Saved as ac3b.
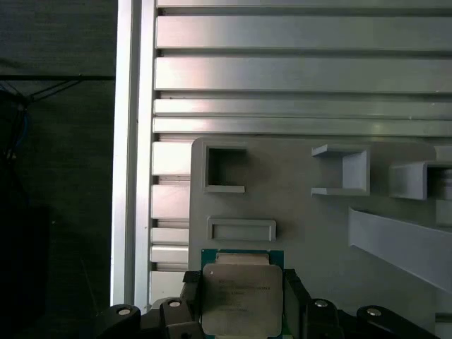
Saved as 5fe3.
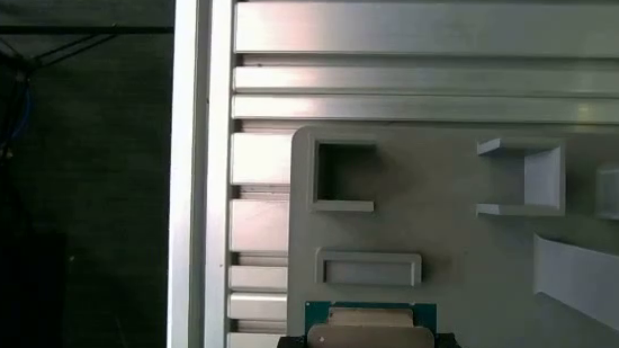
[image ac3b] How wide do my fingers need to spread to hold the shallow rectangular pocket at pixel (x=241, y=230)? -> 2.0 cm wide.
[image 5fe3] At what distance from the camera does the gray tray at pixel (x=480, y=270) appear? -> 25.5 cm.
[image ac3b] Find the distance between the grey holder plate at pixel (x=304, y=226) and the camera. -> Somewhere near 24.7 cm.
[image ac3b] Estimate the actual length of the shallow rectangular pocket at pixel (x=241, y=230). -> 5.7 cm end to end.
